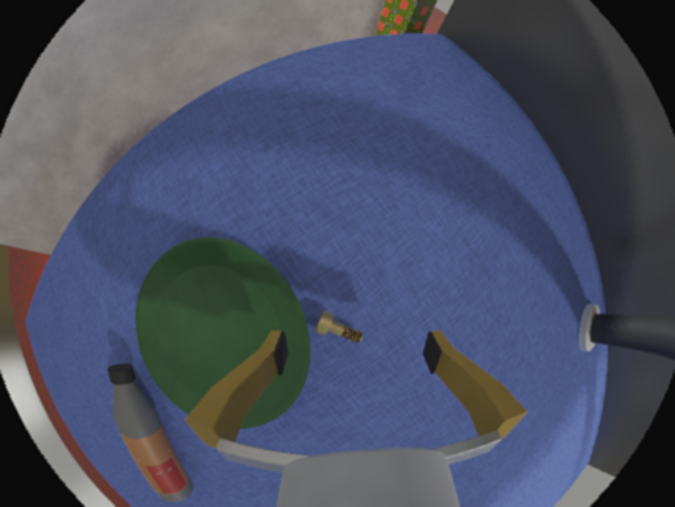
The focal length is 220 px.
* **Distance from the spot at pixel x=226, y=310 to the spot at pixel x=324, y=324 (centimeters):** 8.3cm
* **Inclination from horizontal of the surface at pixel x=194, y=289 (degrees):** 0°
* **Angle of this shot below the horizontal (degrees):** 80°
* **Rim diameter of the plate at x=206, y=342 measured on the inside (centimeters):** 16.5cm
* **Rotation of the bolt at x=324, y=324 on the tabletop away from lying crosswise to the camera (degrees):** 25°
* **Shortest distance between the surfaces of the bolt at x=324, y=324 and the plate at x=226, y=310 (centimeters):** 0.4cm
